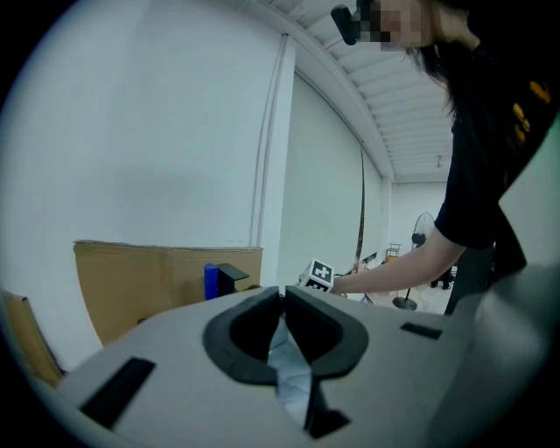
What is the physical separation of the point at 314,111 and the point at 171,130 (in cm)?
119.7

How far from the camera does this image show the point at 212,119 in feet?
1.153

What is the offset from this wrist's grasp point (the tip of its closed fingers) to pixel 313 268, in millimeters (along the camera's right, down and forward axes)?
(72, 58, 198)

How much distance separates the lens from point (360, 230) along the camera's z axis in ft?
5.711

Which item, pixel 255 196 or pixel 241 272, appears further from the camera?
pixel 255 196

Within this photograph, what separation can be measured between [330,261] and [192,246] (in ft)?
3.818

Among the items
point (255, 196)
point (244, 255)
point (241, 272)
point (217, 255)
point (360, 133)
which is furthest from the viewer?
point (360, 133)

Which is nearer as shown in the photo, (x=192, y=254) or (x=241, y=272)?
(x=241, y=272)

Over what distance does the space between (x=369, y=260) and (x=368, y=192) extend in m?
1.421

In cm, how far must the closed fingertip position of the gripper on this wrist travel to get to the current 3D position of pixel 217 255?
33.4

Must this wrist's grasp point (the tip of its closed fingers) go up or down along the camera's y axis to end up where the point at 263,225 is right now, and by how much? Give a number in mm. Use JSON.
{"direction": "up", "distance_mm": 44}

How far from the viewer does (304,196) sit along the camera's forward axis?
898 mm

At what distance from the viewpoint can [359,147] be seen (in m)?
1.733

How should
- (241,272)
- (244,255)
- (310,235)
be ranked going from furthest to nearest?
(310,235) → (244,255) → (241,272)

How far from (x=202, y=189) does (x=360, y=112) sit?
2.097 meters

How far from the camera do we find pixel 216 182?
1.276ft

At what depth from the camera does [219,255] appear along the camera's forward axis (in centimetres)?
37.6

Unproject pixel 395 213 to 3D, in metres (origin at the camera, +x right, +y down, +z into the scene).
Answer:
(3.225, -0.249, 3.018)

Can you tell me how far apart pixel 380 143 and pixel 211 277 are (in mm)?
2982

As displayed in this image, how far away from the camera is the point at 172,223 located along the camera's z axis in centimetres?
31.1

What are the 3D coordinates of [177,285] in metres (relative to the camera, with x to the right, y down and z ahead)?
(-0.290, 0.176, 0.293)

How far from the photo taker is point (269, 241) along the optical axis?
50.3 cm

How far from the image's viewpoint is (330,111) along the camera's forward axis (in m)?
1.168

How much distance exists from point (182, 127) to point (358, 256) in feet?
7.106

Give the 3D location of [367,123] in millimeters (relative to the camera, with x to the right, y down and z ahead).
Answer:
(1277, -1458, 1460)

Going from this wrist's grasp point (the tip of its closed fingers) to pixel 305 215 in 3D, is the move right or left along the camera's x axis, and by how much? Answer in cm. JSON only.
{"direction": "right", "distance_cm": 16.7}

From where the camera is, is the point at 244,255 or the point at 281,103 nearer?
the point at 244,255
